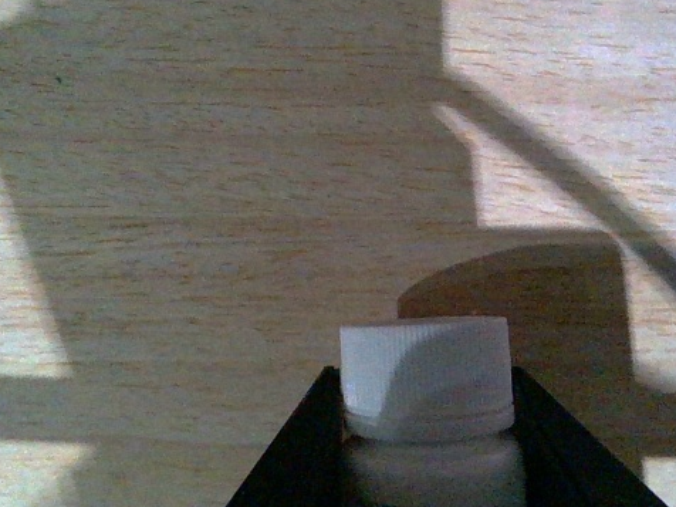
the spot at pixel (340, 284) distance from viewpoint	105 mm.
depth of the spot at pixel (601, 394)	97 mm.
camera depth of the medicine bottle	75 mm.
